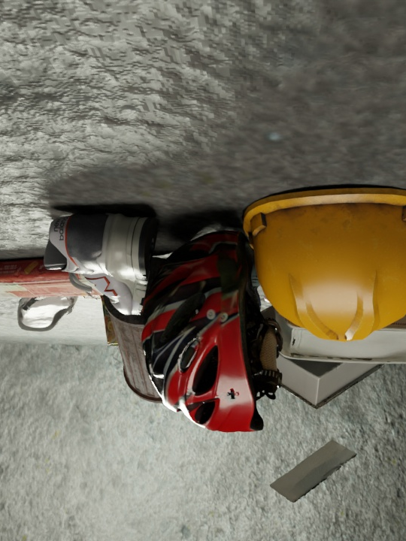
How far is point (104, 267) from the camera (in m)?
0.766
